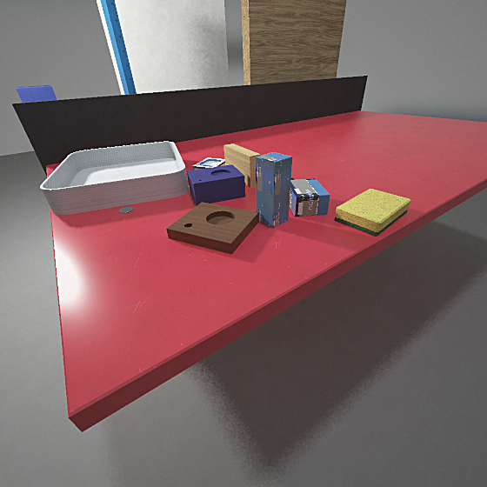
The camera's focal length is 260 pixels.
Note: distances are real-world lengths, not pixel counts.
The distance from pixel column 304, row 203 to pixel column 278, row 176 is 0.081 m.
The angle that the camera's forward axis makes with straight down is 56°.
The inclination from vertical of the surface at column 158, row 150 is 0°.
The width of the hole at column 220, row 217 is 0.045 m.
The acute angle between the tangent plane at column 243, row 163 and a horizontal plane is 90°.
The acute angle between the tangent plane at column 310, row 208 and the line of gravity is 0°.
